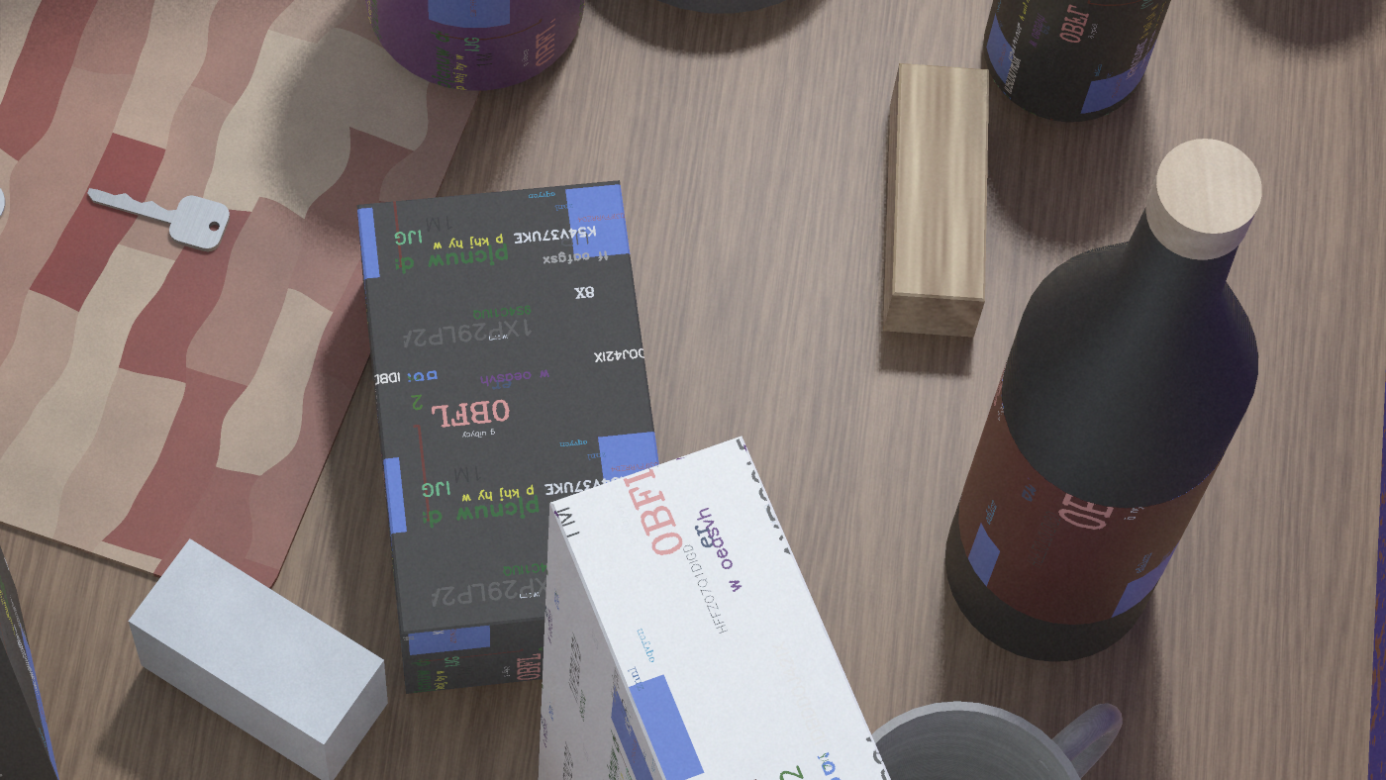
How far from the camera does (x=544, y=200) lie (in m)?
1.205

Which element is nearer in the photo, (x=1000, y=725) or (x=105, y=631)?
(x=1000, y=725)

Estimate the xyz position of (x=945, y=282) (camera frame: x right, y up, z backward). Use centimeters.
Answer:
(9.2, 3.9, -123.9)

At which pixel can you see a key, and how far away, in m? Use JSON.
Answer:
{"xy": [180, 220], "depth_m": 1.262}

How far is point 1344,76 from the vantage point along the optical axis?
132.0cm

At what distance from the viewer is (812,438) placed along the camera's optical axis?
1.247 meters

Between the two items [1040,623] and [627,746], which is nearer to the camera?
[627,746]

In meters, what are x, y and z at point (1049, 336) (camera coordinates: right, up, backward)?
(0.110, 0.017, -1.044)

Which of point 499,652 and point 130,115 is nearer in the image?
point 499,652

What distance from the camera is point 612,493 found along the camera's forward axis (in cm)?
94.7

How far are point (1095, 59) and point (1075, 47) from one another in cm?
1.2

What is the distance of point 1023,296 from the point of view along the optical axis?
1275 mm

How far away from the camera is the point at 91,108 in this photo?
128.2cm

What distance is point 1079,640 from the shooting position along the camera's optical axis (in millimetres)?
1198

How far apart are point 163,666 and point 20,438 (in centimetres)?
11.0

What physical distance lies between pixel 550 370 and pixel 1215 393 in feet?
0.831

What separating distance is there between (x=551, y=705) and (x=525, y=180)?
26.9cm

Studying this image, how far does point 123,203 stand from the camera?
126.4 cm

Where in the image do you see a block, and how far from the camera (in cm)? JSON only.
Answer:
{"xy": [937, 200], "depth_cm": 125.2}
